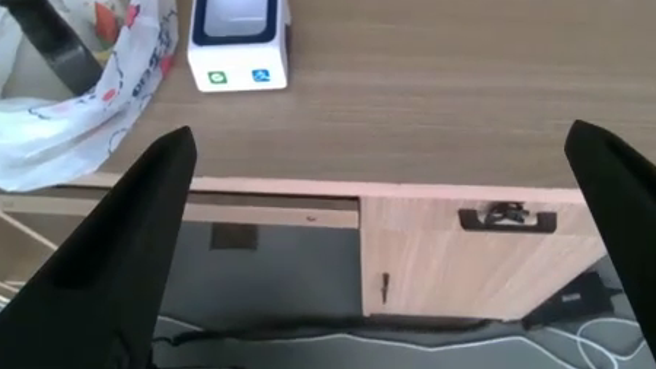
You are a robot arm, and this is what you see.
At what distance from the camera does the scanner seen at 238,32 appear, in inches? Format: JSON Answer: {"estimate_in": 18.8}
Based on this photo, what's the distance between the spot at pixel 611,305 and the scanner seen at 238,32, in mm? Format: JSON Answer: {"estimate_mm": 1091}
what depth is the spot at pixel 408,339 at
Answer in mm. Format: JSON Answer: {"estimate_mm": 1078}
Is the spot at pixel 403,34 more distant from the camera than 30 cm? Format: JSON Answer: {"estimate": true}
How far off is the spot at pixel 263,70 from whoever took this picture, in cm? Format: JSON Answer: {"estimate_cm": 48.9}
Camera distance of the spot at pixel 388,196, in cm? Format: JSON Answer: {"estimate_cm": 47.4}
